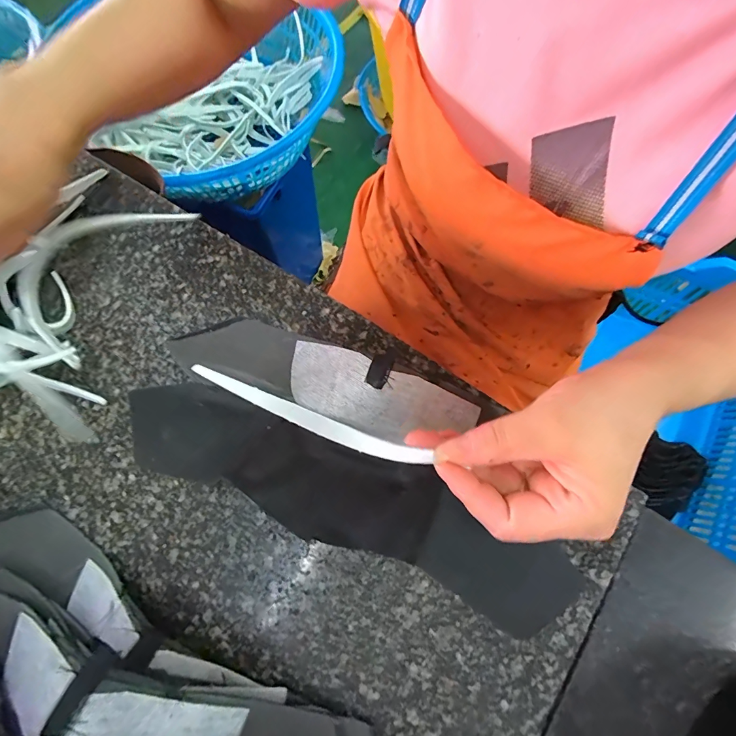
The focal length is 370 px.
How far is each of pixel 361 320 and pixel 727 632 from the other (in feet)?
1.08

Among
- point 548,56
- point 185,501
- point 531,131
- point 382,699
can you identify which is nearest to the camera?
point 548,56

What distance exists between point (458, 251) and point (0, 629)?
1.284 feet

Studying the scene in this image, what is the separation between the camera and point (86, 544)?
25.8 centimetres

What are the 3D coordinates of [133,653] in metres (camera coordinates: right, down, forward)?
(-0.132, 0.161, 0.210)

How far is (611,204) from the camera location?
8.10 inches

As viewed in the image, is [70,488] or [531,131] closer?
[531,131]

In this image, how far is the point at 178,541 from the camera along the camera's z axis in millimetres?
259

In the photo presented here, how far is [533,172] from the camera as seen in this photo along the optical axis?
0.21 m

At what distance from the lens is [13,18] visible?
0.78 meters

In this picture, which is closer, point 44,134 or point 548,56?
point 548,56

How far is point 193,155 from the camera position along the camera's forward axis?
65.8 centimetres

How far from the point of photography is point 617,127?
18.6 centimetres

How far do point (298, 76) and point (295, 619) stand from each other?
0.85m

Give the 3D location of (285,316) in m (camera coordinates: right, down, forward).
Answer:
(-0.069, -0.044, 0.312)

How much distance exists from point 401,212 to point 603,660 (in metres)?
0.39

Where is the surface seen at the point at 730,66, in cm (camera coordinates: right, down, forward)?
(14.5, -12.1, 14.9)

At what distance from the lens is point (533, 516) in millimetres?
169

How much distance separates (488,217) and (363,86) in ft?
4.16

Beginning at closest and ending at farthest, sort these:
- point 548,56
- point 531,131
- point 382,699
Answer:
1. point 548,56
2. point 531,131
3. point 382,699

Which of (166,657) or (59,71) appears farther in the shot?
(59,71)

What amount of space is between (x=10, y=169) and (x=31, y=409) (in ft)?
0.56

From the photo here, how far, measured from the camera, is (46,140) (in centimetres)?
23.9
